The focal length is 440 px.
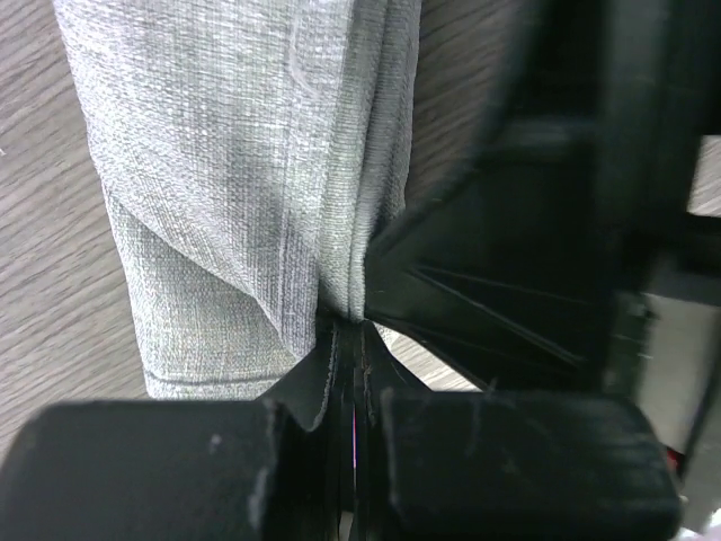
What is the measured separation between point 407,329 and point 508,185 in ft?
0.200

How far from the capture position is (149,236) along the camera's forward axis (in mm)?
116

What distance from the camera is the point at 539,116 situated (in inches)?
2.47

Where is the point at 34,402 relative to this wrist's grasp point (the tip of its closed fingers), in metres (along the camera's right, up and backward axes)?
(-0.115, -0.029, -0.009)

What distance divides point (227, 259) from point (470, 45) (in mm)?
89

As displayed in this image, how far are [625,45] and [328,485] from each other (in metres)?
0.061

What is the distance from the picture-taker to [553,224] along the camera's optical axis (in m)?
0.076

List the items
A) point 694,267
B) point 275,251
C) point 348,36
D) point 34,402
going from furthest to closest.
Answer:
point 34,402 → point 275,251 → point 348,36 → point 694,267

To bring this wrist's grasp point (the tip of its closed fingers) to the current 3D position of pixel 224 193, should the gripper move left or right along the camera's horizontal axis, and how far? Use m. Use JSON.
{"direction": "left", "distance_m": 0.030}

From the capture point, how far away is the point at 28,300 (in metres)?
0.139

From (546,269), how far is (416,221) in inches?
1.18

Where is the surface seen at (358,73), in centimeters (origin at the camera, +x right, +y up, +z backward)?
(-0.1, 4.6, -10.1)

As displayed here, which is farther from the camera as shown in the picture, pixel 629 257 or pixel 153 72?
pixel 153 72

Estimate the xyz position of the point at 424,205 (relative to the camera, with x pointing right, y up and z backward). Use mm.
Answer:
(13, 14, -94)

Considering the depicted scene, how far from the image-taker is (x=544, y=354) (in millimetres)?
90

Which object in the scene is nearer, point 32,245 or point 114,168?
point 114,168

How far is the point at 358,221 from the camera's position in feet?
0.406

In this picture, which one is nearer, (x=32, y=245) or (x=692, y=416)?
(x=692, y=416)

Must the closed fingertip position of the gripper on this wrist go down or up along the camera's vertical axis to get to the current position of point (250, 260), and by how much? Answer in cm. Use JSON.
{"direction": "up", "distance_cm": 2.1}

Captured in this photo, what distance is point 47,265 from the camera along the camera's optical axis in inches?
5.31

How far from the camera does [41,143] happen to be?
0.119 m

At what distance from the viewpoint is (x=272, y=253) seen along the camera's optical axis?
0.119 metres

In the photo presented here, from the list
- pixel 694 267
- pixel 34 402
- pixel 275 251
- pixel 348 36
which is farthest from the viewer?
pixel 34 402

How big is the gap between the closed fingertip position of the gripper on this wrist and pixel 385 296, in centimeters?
3.0

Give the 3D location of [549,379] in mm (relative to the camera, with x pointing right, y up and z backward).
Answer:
(38, -22, -90)

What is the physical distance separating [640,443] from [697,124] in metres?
0.036

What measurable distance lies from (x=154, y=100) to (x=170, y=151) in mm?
11
